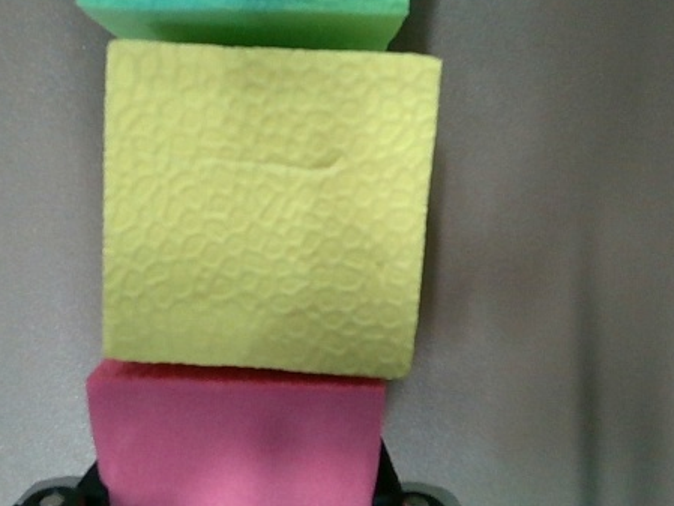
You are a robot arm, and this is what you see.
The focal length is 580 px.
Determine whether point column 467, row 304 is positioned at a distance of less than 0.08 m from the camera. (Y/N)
N
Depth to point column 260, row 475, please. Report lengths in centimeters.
It's 11.4 cm away.
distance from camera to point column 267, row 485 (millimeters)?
It's 115 mm away.
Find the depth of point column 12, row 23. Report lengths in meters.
Its depth is about 0.151 m.
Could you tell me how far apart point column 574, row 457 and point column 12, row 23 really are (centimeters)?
About 20.9 cm apart.
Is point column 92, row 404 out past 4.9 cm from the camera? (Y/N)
Y
